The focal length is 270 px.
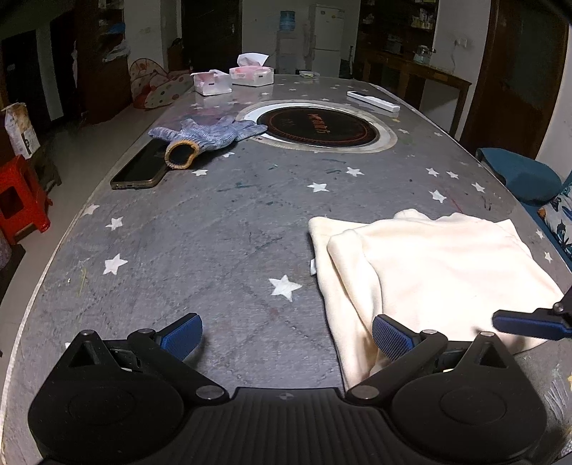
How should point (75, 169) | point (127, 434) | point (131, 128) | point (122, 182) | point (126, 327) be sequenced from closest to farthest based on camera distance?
1. point (127, 434)
2. point (126, 327)
3. point (122, 182)
4. point (75, 169)
5. point (131, 128)

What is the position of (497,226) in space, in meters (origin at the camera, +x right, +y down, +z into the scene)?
(0.246, -0.030, 0.239)

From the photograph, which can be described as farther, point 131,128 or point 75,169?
point 131,128

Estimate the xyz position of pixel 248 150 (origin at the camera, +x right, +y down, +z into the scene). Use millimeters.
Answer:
(-56, -147, 367)

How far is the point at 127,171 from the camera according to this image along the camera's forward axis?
31.1 centimetres

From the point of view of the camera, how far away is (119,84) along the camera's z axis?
2.647 m

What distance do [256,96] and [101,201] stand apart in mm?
498

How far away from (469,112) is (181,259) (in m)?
2.701

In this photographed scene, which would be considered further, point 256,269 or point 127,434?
point 256,269

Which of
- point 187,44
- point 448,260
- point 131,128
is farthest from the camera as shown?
point 187,44

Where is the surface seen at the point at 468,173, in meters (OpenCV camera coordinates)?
(0.330, -0.142, 0.386)

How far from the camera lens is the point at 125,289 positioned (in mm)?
193

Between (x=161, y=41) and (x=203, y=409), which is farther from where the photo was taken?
(x=161, y=41)

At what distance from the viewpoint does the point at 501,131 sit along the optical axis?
1588mm

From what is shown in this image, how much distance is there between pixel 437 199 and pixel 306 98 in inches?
18.10

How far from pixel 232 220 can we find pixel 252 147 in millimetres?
171

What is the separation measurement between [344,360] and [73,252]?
283mm

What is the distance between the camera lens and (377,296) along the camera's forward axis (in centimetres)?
17.8

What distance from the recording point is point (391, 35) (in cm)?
300.8

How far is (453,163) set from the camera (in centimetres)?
40.6

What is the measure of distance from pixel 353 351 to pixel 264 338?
61 mm

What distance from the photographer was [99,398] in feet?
0.154

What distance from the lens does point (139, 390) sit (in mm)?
55
